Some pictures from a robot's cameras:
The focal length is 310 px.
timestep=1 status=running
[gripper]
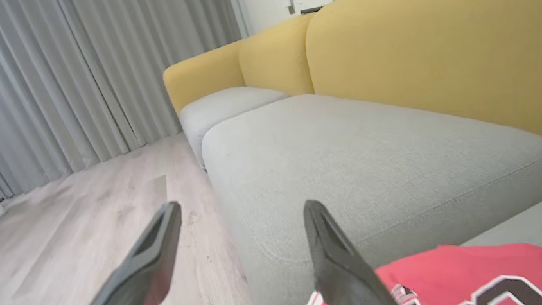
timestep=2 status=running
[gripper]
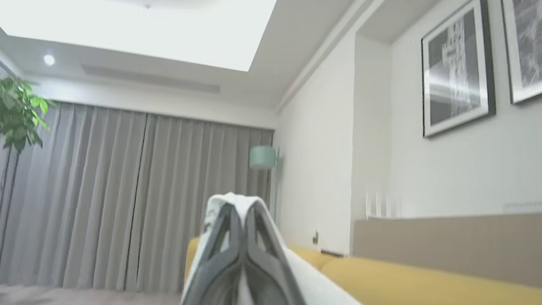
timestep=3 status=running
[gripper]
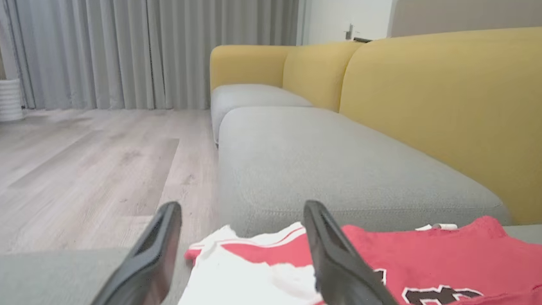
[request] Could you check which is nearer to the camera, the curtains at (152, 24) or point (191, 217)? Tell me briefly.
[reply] Out of the curtains at (152, 24) and point (191, 217), closest to the camera is point (191, 217).
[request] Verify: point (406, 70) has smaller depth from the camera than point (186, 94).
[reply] yes
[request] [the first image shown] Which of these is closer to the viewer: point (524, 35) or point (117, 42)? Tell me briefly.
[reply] Between point (524, 35) and point (117, 42), the lens is nearest to point (524, 35).
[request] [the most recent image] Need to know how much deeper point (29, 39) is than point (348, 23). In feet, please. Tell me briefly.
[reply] The difference in camera distance, point (29, 39) minus point (348, 23), is 2.3 ft.
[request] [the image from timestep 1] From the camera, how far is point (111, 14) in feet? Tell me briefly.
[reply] The camera is separated from point (111, 14) by 9.7 ft.
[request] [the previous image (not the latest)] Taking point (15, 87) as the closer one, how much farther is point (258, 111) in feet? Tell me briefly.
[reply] The extra depth of point (258, 111) over point (15, 87) is 4.6 ft.
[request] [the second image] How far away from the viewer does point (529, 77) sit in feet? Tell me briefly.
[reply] The camera sees point (529, 77) at a depth of 4.3 ft.
